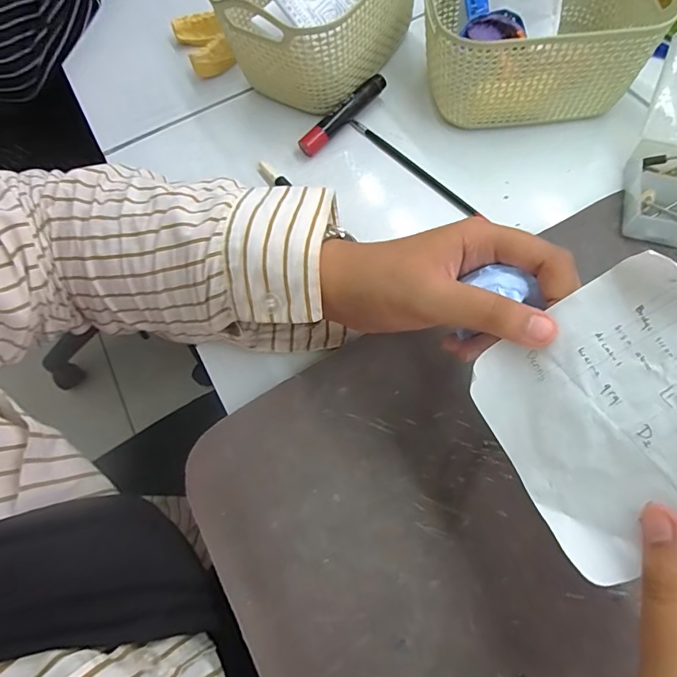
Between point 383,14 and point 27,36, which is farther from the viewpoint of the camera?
point 27,36

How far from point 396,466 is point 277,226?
0.149 metres

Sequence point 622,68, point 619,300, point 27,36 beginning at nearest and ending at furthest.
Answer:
point 619,300 → point 622,68 → point 27,36

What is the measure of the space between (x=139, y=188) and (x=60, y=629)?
8.51 inches

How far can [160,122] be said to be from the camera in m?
0.383

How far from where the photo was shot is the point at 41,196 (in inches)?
10.83

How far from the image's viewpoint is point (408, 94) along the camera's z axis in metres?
0.360

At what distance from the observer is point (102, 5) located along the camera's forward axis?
0.447 metres

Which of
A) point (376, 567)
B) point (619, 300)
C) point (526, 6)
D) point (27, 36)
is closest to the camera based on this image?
point (619, 300)

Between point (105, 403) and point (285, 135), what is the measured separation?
1.004 metres

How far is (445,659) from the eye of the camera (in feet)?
0.752

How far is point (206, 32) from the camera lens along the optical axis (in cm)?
39.7

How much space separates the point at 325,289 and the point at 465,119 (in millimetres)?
203

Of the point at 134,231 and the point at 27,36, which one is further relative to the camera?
the point at 27,36

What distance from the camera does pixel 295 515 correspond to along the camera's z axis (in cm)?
26.1

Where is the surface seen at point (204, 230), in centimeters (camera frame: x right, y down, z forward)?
(-7.3, -6.1, 25.1)

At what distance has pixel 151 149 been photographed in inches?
14.96

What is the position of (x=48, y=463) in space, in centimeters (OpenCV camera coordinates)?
(-14.2, 6.0, 24.8)

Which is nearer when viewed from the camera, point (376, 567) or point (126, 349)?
point (376, 567)

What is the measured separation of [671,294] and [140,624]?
0.267 meters

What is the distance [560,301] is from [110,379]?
1.180 m

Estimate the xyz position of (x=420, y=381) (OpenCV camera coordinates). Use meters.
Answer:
(0.051, 0.025, 0.276)

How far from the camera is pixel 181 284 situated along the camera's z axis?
10.34 inches
